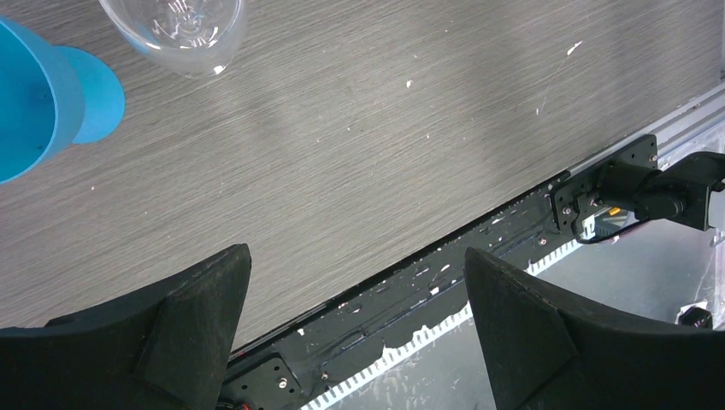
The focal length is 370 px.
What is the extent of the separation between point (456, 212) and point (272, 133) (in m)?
0.242

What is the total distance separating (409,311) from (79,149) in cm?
38.9

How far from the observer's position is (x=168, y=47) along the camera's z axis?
162 millimetres

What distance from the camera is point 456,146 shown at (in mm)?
435

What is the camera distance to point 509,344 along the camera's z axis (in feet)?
0.343

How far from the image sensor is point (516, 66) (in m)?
0.435

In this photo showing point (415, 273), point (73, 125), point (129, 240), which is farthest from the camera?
point (415, 273)

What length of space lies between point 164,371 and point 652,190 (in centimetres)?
53.9

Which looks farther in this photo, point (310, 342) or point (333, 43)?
point (310, 342)

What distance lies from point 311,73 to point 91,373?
33.2cm

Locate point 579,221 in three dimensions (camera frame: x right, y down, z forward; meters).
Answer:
(0.317, 0.023, 0.537)

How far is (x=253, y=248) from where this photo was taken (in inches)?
15.06

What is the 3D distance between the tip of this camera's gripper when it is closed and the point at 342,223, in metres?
0.262

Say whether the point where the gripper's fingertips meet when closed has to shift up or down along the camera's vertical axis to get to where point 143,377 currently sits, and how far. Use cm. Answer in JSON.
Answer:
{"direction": "down", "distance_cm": 1.7}

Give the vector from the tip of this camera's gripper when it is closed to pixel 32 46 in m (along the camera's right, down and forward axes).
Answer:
(-0.141, -0.088, 0.010)

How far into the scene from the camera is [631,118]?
0.527 m

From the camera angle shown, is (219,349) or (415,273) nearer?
(219,349)

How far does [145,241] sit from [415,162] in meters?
0.286

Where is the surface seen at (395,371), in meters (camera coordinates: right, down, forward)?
(0.044, 0.224, 0.496)

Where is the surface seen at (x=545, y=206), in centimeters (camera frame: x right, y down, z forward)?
(25.3, 0.0, 51.1)

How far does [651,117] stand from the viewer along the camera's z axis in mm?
541

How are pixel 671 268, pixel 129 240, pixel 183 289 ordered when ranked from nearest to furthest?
pixel 183 289
pixel 129 240
pixel 671 268

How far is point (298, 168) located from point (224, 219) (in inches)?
3.51

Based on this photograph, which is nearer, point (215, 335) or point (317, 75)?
point (215, 335)

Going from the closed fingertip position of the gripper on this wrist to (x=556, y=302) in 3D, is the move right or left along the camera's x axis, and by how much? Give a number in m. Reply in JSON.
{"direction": "right", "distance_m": 0.049}

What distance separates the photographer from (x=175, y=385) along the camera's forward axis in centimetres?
9.0

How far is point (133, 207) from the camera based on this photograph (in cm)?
33.3
